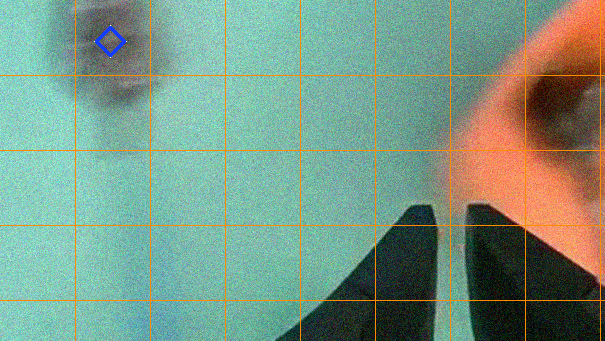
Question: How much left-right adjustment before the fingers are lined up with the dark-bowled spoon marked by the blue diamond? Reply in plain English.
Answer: The left-right offset of the dark-bowled spoon marked by the blue diamond with respect to the end effector is 140 mm to the left.

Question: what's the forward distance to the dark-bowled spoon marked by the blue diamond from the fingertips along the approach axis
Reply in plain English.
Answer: Along the tool axis, the dark-bowled spoon marked by the blue diamond sits beyond the tool tip by 175 mm.

